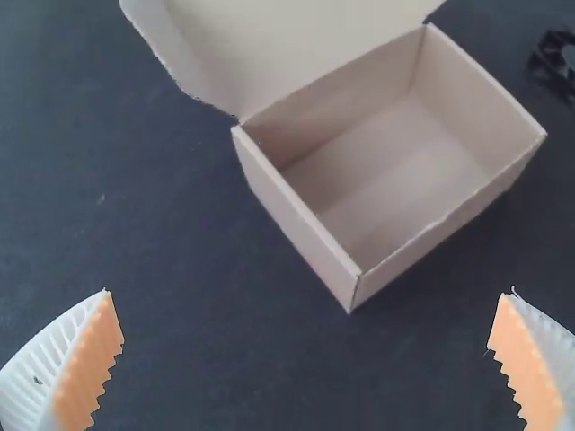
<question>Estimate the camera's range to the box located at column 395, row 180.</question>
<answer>It's about 38.6 centimeters away.</answer>
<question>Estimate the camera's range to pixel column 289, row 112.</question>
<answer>It's about 33.1 centimeters away.</answer>
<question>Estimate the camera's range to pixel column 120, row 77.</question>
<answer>It's about 44.0 centimeters away.</answer>
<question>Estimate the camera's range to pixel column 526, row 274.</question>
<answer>It's about 35.6 centimeters away.</answer>
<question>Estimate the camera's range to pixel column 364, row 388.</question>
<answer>It's about 32.8 centimeters away.</answer>
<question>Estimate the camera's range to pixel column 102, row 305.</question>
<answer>It's about 11.6 centimeters away.</answer>
